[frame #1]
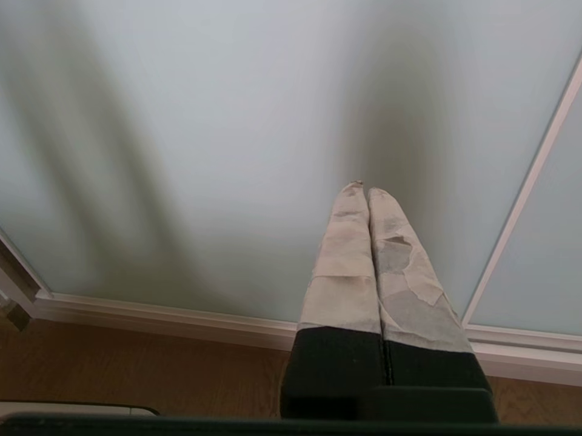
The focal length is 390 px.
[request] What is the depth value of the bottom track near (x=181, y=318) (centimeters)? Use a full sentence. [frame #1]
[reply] The camera is separated from the bottom track near (x=181, y=318) by 84 cm.
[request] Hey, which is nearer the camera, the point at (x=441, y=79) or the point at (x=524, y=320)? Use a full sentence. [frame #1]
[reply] Weighing the point at (x=441, y=79) against the point at (x=524, y=320) for camera distance, the nearer is the point at (x=441, y=79).
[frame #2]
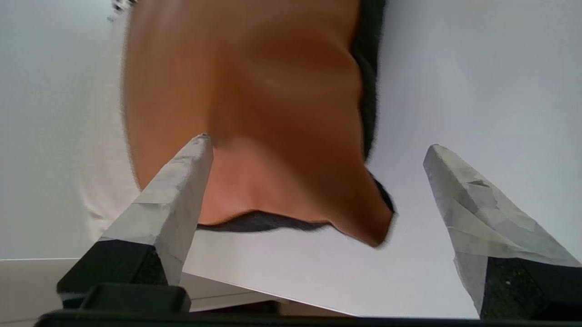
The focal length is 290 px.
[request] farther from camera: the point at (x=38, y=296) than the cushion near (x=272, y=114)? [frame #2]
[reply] yes
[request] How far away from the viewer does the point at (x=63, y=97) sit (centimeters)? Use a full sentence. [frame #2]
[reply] The point at (x=63, y=97) lies at roughly 46 cm from the camera.
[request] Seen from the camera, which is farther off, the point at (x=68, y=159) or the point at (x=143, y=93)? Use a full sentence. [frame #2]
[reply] Comparing the point at (x=143, y=93) and the point at (x=68, y=159), the more distant object is the point at (x=68, y=159).
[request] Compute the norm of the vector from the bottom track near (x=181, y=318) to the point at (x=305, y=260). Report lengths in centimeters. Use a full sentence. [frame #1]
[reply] Between the bottom track near (x=181, y=318) and the point at (x=305, y=260), the distance is 35 cm.
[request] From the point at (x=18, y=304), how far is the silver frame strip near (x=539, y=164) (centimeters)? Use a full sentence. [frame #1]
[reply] A string stretched from the point at (x=18, y=304) to the silver frame strip near (x=539, y=164) would measure 101 cm.
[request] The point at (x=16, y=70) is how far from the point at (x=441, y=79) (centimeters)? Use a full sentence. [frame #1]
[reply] The point at (x=16, y=70) lies at a distance from the point at (x=441, y=79) of about 48 cm.
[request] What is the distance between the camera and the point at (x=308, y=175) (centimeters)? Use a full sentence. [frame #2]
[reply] The camera sees the point at (x=308, y=175) at a depth of 12 cm.
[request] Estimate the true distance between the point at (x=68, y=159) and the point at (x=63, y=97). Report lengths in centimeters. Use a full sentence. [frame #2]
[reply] The point at (x=63, y=97) lies at a distance from the point at (x=68, y=159) of about 10 cm.
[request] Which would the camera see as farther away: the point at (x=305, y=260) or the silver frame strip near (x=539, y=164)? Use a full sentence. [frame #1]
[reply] Out of the point at (x=305, y=260) and the silver frame strip near (x=539, y=164), the one further from the camera is the point at (x=305, y=260).
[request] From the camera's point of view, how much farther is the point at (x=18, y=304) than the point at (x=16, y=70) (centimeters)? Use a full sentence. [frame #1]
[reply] Along the depth axis, the point at (x=18, y=304) lies beyond the point at (x=16, y=70) by 41 cm.
